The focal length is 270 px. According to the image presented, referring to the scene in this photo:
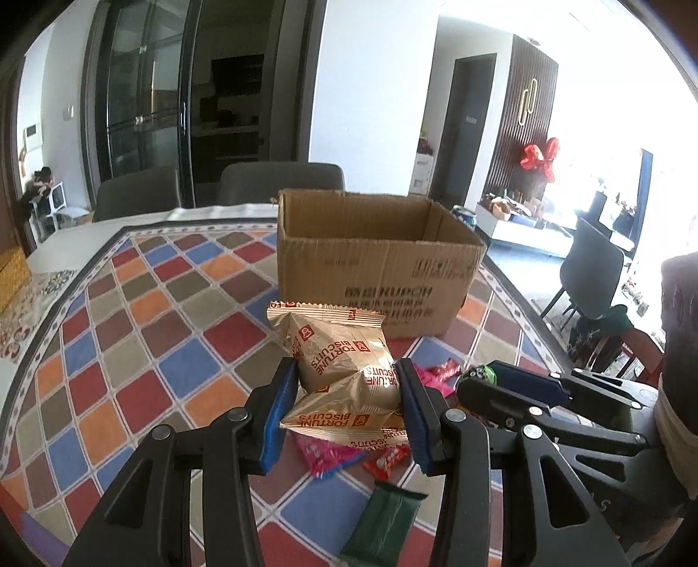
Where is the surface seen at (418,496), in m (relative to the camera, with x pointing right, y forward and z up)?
(0.066, 0.188, -0.182)

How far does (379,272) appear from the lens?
0.27 metres

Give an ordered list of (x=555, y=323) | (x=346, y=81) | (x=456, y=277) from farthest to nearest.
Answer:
(x=555, y=323), (x=346, y=81), (x=456, y=277)

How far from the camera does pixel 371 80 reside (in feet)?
3.42

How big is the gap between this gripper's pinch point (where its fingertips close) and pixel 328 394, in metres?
0.04

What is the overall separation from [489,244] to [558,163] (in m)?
1.31

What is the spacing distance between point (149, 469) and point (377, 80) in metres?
1.55

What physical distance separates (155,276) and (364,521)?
49.2cm

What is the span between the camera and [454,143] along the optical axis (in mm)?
2861

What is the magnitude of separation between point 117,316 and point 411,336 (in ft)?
1.50

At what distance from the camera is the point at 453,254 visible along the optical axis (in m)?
0.27

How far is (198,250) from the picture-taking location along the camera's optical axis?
48.0 cm

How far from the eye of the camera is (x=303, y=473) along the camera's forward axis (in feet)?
0.69

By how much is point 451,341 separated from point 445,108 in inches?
141.52

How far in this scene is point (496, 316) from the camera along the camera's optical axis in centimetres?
42.0

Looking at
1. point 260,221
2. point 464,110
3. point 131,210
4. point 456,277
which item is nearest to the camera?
point 456,277

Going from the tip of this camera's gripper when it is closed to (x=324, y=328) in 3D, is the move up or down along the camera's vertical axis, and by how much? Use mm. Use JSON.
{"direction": "up", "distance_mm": 21}

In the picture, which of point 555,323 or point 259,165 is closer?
point 259,165

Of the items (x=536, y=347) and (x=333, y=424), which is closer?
(x=333, y=424)

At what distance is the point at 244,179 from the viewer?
0.68 m

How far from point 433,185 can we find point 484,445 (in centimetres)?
380.8

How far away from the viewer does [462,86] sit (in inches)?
92.53

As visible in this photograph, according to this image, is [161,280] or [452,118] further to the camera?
[452,118]

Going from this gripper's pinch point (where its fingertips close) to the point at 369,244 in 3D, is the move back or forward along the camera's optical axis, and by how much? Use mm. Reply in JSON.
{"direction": "forward", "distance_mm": 114}

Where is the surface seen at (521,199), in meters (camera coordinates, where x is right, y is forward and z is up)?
(1.801, 2.188, 1.001)

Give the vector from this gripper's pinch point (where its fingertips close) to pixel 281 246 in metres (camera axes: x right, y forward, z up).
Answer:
(-0.058, 0.104, 0.080)

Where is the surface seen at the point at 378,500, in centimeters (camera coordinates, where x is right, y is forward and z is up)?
(2.9, 18.5, -18.0)
